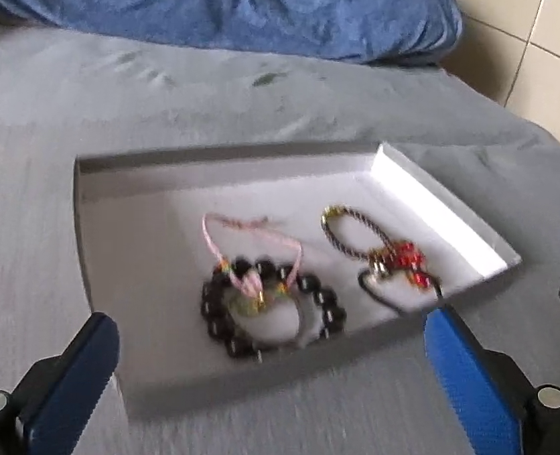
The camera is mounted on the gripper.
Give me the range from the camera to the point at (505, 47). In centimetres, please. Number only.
138.8
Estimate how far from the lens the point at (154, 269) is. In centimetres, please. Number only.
25.2
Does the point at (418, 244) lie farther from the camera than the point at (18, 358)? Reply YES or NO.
YES
